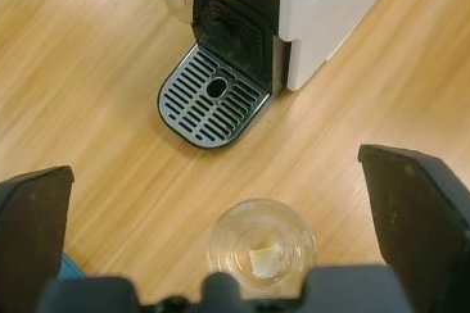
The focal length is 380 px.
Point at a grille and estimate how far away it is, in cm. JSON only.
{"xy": [211, 101], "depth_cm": 33.1}
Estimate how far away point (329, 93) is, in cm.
34.4
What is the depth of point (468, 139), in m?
0.323
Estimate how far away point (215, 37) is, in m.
0.301
